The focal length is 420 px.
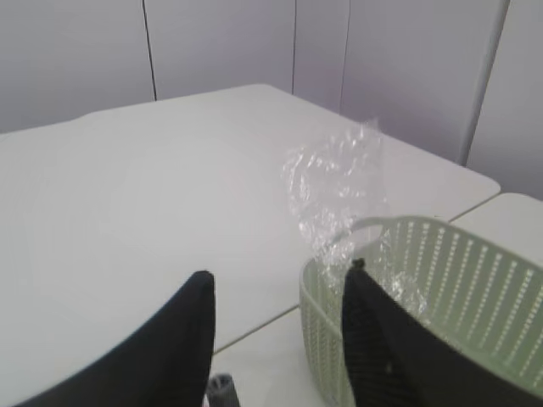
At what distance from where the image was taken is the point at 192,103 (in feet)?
2.84

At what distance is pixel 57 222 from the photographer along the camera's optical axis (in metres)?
0.49

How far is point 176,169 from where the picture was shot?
608 millimetres

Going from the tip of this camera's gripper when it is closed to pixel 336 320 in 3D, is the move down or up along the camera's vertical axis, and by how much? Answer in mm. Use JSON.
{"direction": "down", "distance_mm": 57}

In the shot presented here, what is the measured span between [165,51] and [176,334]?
86.6cm

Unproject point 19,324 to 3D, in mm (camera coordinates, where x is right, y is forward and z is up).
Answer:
(-213, 356, -114)

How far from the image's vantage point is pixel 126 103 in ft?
2.86

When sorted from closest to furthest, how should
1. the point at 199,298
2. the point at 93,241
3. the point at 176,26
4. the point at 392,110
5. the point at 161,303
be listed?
the point at 199,298 < the point at 161,303 < the point at 93,241 < the point at 392,110 < the point at 176,26

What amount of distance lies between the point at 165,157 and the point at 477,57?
485mm

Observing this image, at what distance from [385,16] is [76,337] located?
27.09 inches

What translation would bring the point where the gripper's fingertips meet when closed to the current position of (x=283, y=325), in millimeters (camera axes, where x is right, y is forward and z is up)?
(7, 240, -81)

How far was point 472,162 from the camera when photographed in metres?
0.67

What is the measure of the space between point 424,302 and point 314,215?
108 millimetres

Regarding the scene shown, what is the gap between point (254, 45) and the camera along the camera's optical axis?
3.142 feet

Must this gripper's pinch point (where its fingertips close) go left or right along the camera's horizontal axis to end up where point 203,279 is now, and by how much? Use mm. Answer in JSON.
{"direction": "left", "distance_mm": 21}

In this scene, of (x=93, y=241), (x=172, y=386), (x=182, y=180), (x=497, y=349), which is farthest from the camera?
(x=182, y=180)

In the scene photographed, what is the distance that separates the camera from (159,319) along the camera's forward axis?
0.295 feet

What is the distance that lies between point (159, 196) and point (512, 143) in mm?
503

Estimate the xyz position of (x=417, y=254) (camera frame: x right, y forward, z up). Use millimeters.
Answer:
(121, 349, -54)

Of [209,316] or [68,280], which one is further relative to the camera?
[68,280]

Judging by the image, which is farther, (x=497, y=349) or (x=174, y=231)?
(x=174, y=231)

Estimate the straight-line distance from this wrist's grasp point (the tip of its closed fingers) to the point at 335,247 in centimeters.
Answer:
18.5

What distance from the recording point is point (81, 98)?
0.82m

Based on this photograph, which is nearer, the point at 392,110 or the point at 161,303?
the point at 161,303

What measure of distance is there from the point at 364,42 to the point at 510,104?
1.020 feet

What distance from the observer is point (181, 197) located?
1.775 ft

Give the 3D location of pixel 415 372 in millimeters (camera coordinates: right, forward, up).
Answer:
(24, 71, -31)
